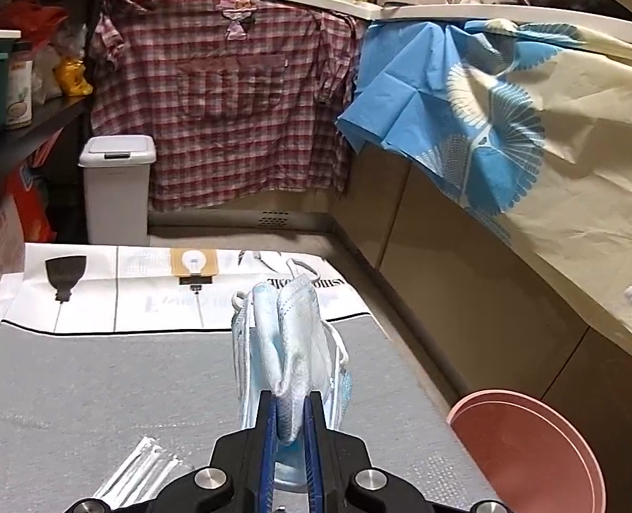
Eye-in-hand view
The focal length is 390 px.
Taking 10cm as the threshold, is pixel column 88, row 423 beyond it from the camera? (yes/no)
Answer:
yes
If you measured from the camera, would pixel column 466, row 259 or pixel column 31, row 322 be closer?
Answer:
In the depth comparison of pixel column 466, row 259 and pixel column 31, row 322, the closer one is pixel column 31, row 322.
How far does the camera sit from pixel column 617, row 223? Report lengths in centimetres. No need to be exact.
Answer:
From where the picture was taken, pixel column 617, row 223 is about 41cm away.
If you measured straight from pixel column 88, row 423 to pixel column 530, row 20 with a ruler, what would you get? Report lengths in centimetres. No need to be exact.
Answer:
The real-world distance between pixel column 88, row 423 and pixel column 530, row 20 is approximately 85cm.
What's the depth of pixel column 553, row 476 in this frame? Report lengths in centimetres. No need to be exact.
Answer:
The estimated depth of pixel column 553, row 476 from the camera is 42cm.
Estimate how far from the lens pixel column 201, row 148 is. Report lengths in centimetres. No need to be exact.
Answer:
From where the picture was taken, pixel column 201, row 148 is about 110cm away.
Does pixel column 530, row 20 sit beyond the 26cm mark from the camera? (yes/no)
Answer:
yes
How long would a straight line from pixel column 617, row 223 to pixel column 466, row 259 be? Report lengths in centimetres. No need to be exact.
Answer:
The distance of pixel column 617, row 223 from pixel column 466, row 259 is about 37cm.
